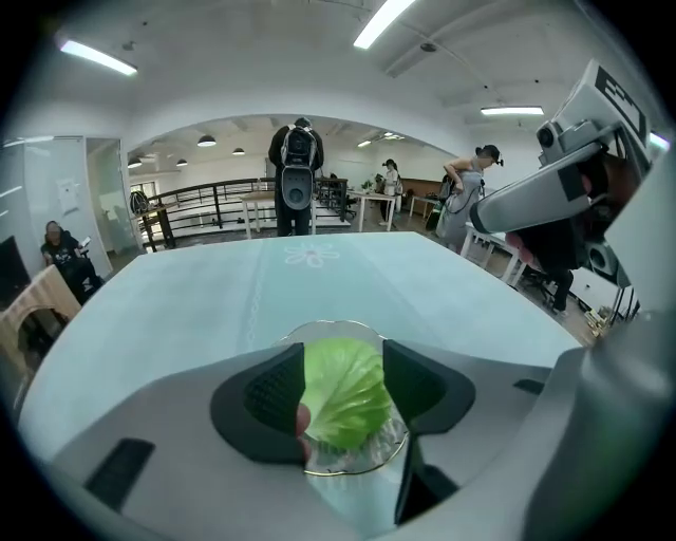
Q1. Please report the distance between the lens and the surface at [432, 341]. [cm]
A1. It's 20.8 cm away.

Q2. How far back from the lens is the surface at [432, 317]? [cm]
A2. About 25.2 cm.

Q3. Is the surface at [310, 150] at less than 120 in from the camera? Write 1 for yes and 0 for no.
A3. 1

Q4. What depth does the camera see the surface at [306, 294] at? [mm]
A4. Roughly 292 mm from the viewpoint.

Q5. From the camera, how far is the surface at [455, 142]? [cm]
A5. 263.8 cm.

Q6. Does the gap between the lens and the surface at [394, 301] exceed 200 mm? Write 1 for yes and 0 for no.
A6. 1

